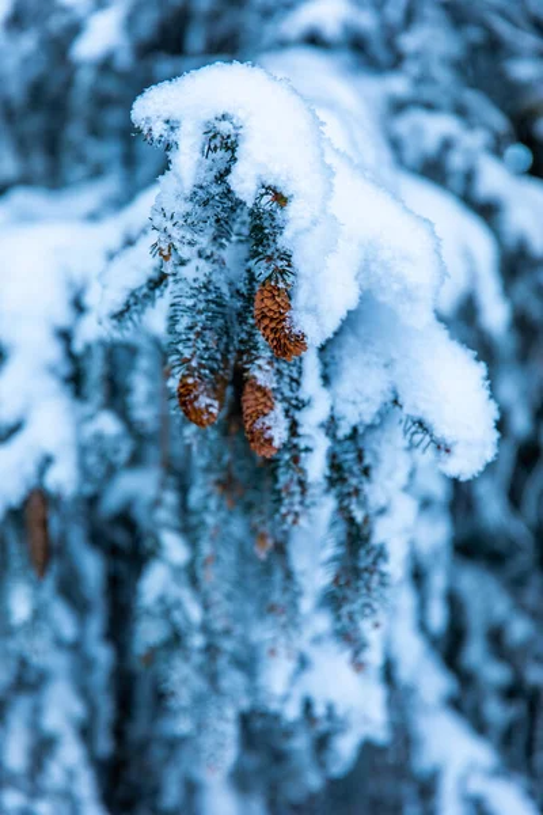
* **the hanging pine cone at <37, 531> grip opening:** 0.019 meters.
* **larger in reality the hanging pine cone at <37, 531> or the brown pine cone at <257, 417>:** The hanging pine cone.
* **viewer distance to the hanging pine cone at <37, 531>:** 0.735 meters.
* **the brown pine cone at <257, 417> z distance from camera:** 0.512 meters.
